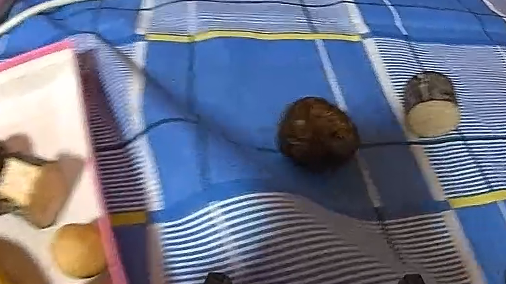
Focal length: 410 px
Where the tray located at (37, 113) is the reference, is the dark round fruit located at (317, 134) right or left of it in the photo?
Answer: right
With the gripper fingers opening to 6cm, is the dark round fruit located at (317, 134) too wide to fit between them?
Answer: no
